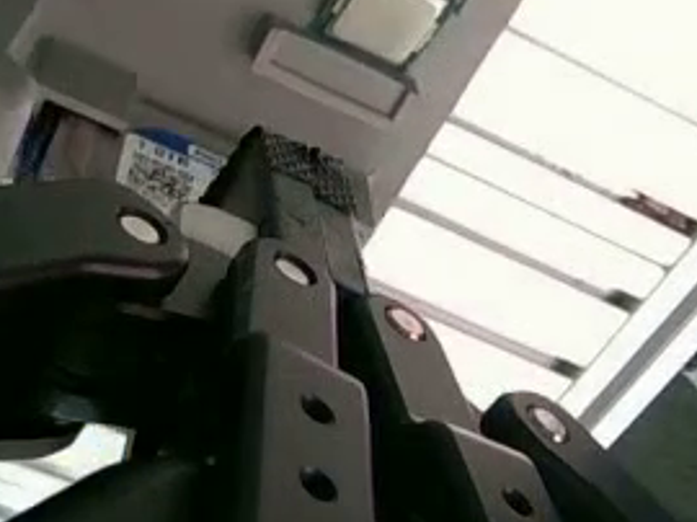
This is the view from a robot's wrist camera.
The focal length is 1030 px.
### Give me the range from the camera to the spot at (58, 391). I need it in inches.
4.3 inches

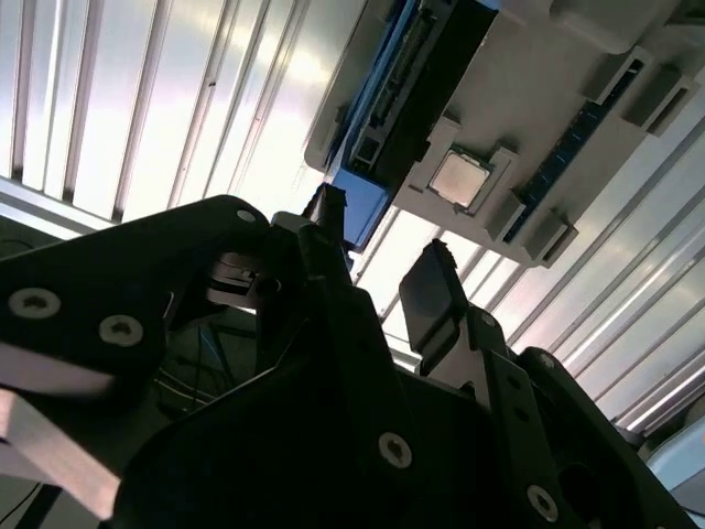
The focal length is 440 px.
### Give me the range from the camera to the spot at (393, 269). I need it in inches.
14.6 inches

